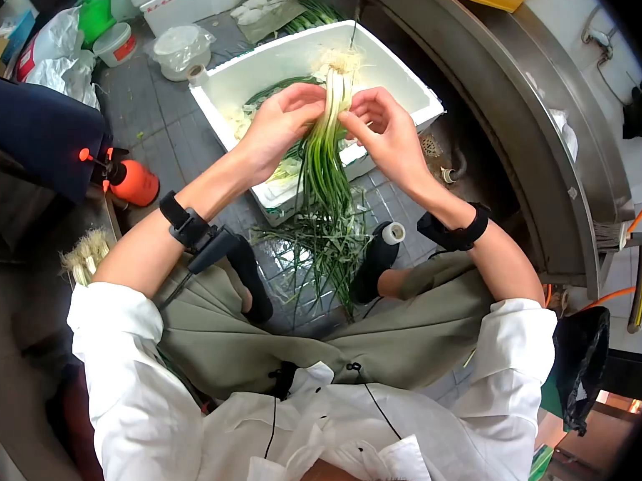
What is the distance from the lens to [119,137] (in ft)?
2.533

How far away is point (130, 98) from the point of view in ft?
2.631

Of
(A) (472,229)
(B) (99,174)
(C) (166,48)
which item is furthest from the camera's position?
(C) (166,48)

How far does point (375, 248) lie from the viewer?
0.818m

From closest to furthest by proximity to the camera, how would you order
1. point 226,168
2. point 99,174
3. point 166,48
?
1. point 226,168
2. point 99,174
3. point 166,48

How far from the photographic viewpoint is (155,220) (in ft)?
0.723

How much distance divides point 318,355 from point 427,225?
28.5 cm

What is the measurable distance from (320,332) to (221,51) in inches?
50.53

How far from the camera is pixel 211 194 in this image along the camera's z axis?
9.61 inches

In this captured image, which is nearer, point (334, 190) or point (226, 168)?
point (226, 168)

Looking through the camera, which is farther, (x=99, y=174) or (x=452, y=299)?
(x=99, y=174)

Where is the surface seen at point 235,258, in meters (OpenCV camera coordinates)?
(-0.268, 0.056, 0.768)

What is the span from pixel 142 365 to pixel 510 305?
432 mm

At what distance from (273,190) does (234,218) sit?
329 mm

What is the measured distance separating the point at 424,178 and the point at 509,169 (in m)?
0.714

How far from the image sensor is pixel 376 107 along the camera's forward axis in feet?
0.923

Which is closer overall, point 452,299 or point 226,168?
point 226,168

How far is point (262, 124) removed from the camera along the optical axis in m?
0.242

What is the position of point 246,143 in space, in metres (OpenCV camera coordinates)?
(-0.074, -0.100, 0.241)

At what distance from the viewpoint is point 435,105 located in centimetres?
61.5

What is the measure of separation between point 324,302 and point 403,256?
1.069ft

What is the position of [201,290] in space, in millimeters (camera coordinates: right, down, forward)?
(-176, 74, 343)

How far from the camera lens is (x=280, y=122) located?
0.794ft
